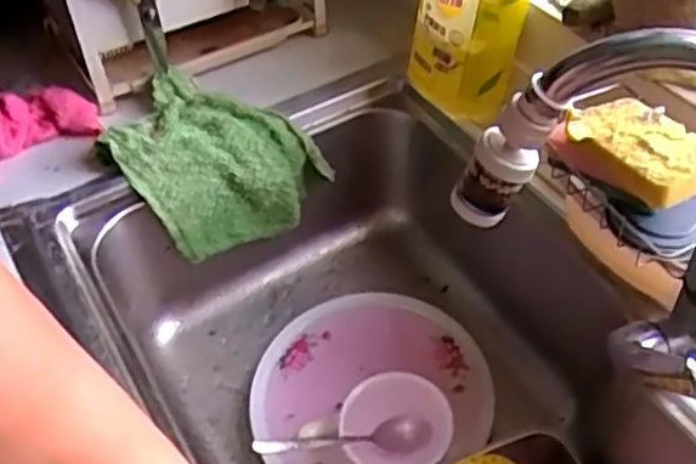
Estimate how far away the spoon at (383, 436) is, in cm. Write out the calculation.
Opposite edges: (253, 441), (430, 436)
Actual span across the view ≈ 16.6 cm
Apparent span = √((430 - 253)² + (441 - 436)²) = 177 px
Focal length ≈ 750 px
Distance = focal length · actual span / apparent span = 750 · 16.6 / 177 = 70.3 cm
